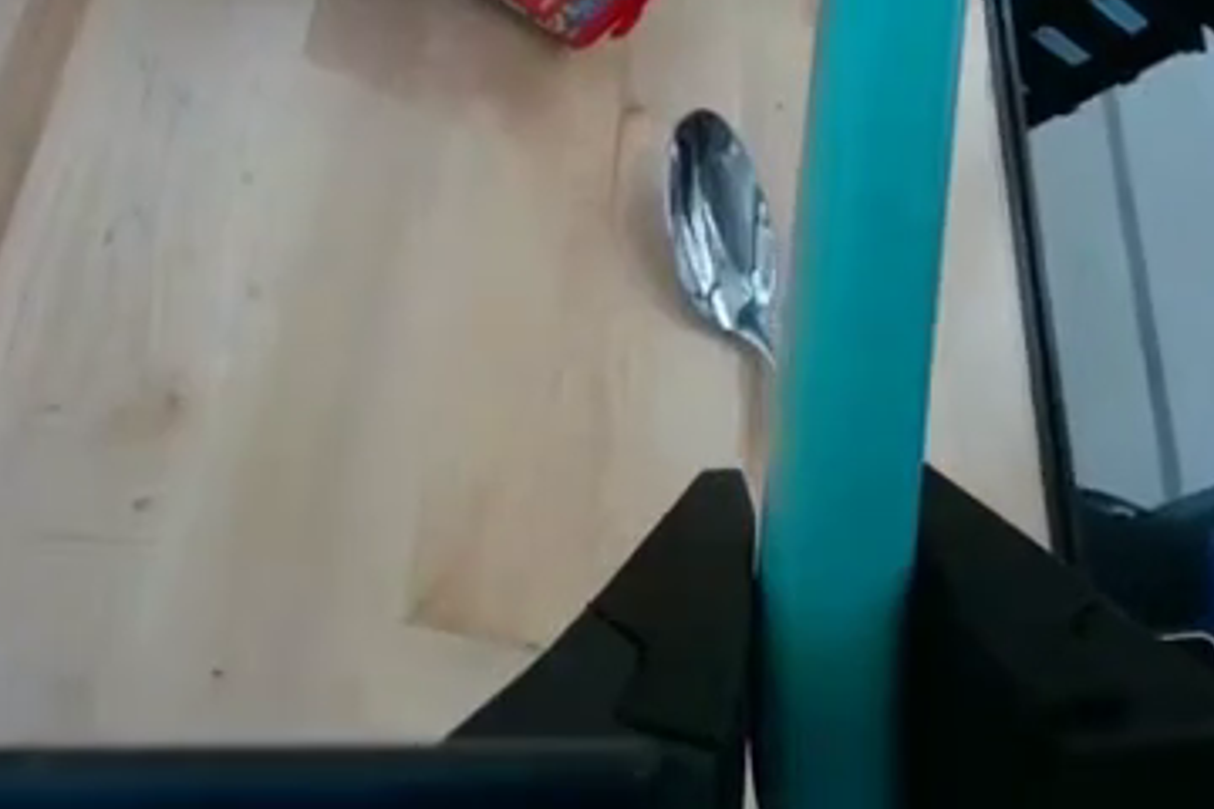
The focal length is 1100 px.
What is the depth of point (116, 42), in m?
0.224
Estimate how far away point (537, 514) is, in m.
0.251
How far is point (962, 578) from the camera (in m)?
0.079
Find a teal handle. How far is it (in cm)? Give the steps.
Location: (858, 358)
Opposite edges: (788, 303), (936, 311)
Apparent size = √((936 − 788)² + (311 − 303)²) = 148 px
Actual size ≈ 1.0 cm
Depth = focal length × actual size / apparent size = 1100 × 1.0 / 148 = 7.4 cm
